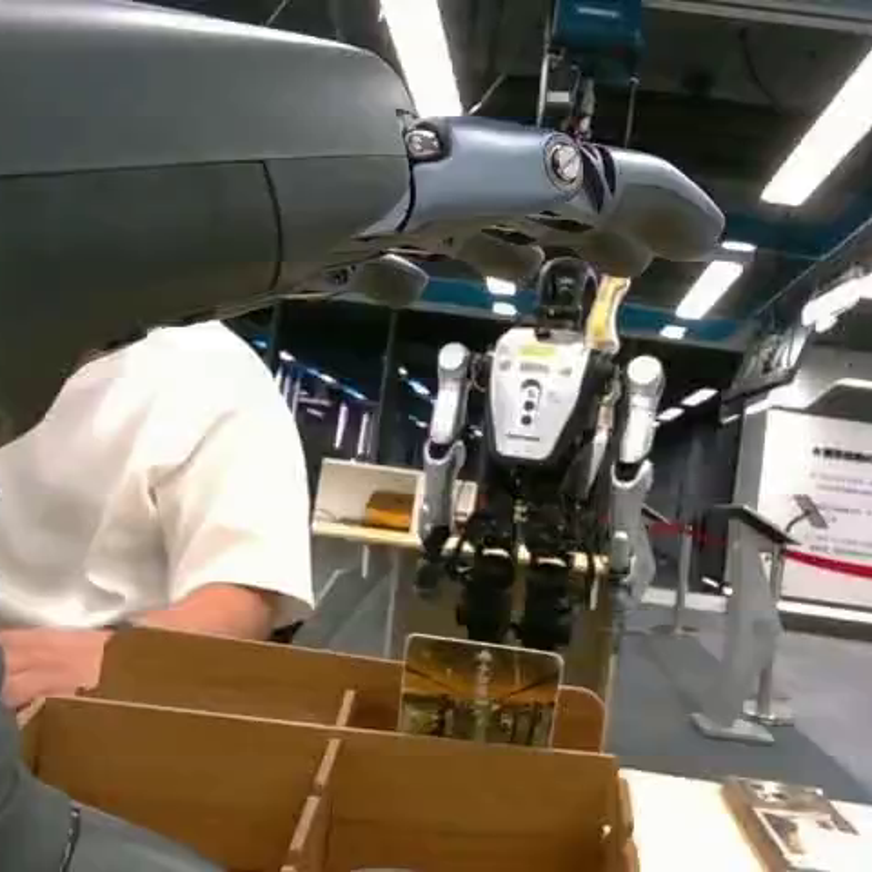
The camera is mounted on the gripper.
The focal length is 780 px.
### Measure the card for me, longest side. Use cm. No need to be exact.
It measures roughly 5 cm.

